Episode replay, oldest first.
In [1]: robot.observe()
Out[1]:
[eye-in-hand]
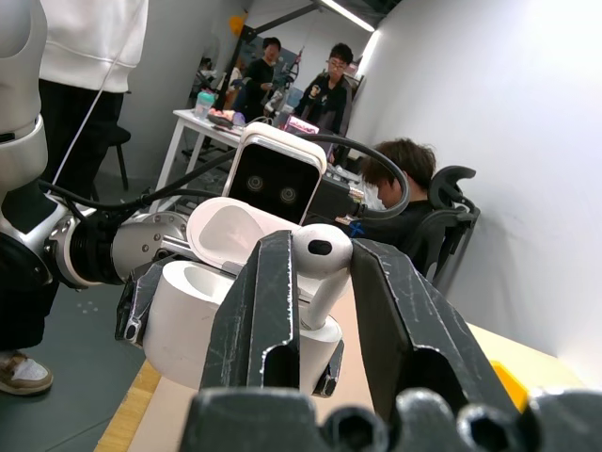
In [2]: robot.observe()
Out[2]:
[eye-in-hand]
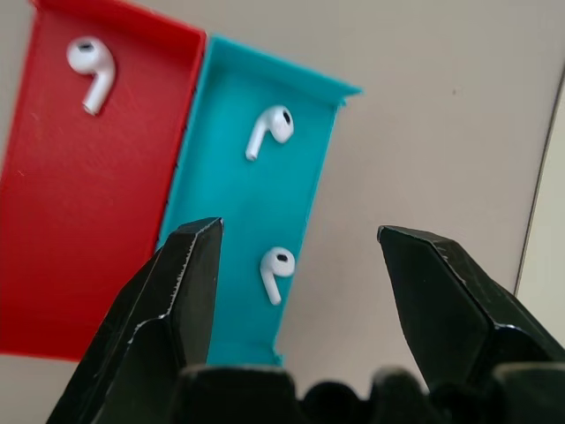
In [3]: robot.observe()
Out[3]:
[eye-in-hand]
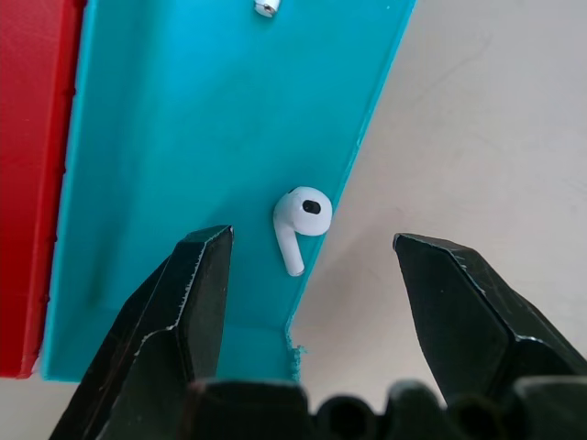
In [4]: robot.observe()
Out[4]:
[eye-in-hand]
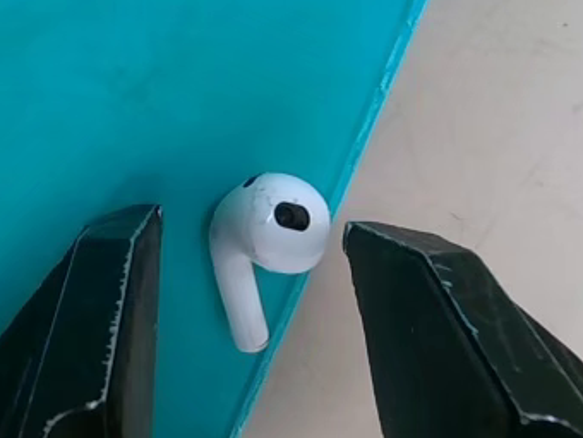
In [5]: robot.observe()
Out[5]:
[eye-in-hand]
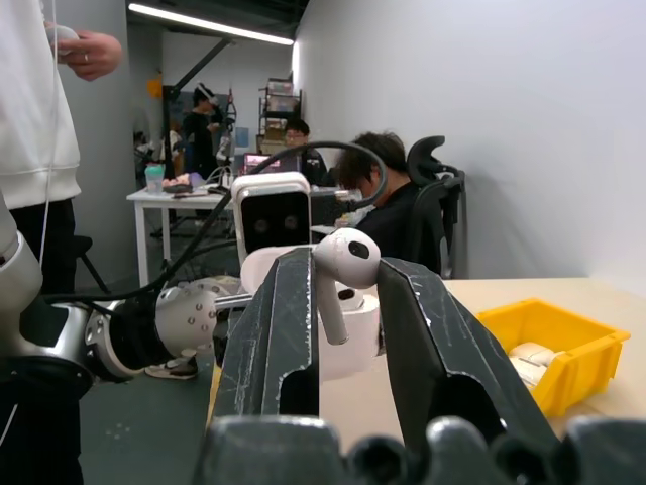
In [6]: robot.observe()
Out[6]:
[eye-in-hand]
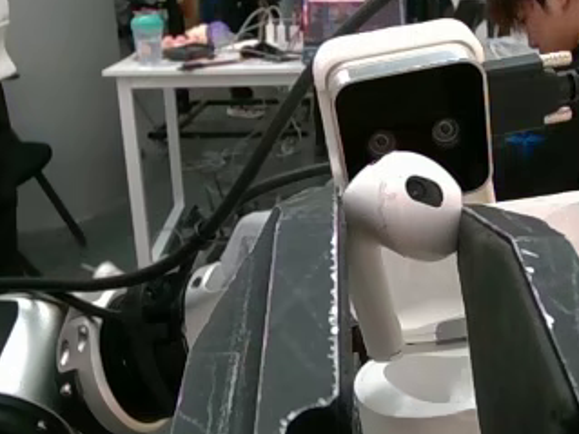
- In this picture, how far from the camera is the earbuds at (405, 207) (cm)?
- approximately 9.9 centimeters
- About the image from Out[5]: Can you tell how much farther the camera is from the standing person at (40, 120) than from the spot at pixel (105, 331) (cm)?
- approximately 36.2 centimeters
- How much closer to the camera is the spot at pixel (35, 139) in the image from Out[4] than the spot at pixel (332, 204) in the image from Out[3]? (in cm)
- 2.2 centimeters
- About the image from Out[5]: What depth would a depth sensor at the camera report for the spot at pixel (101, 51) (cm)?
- approximately 75.4 centimeters
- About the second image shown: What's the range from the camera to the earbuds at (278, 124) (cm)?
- approximately 18.2 centimeters
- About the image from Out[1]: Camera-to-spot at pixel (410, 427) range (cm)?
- approximately 4.7 centimeters
